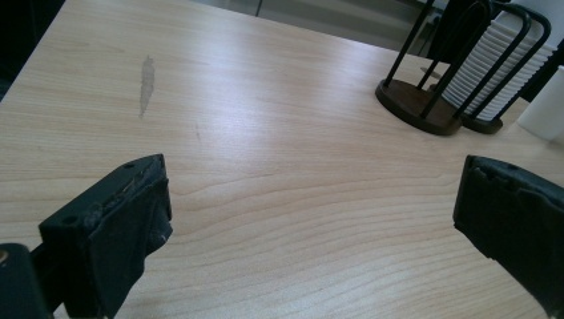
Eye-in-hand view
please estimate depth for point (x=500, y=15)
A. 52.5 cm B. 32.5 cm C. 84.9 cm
B
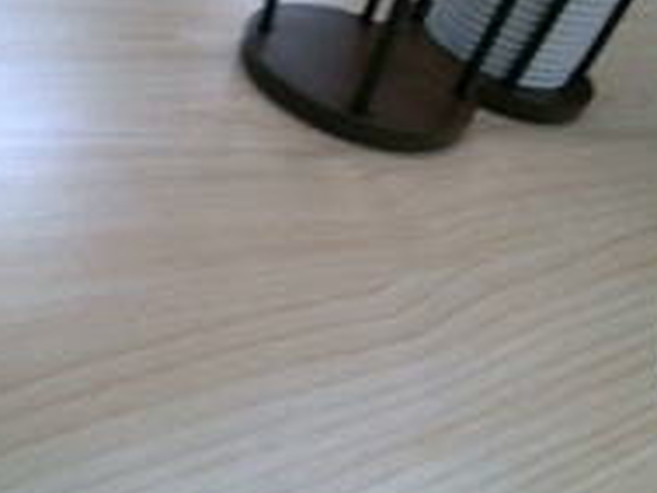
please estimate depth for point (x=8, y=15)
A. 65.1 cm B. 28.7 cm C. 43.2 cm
B
